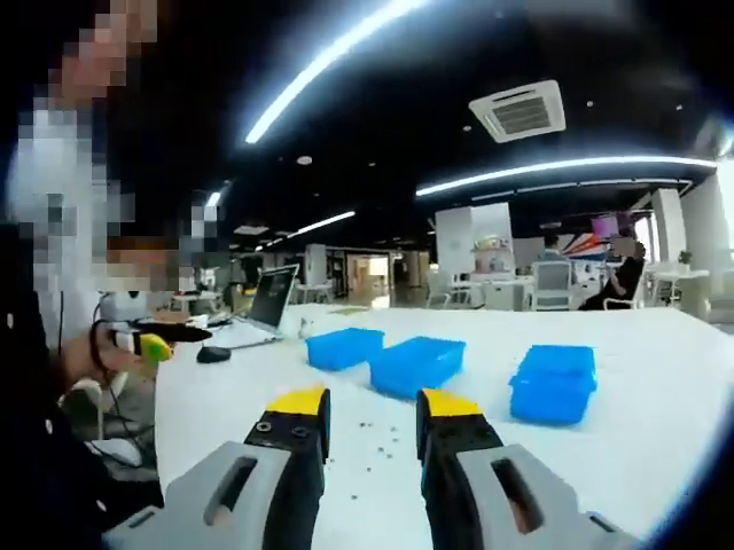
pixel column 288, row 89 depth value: 1.52 m.
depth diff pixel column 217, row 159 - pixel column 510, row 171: -0.54 m.
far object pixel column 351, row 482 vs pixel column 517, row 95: Pixel column 517, row 95.
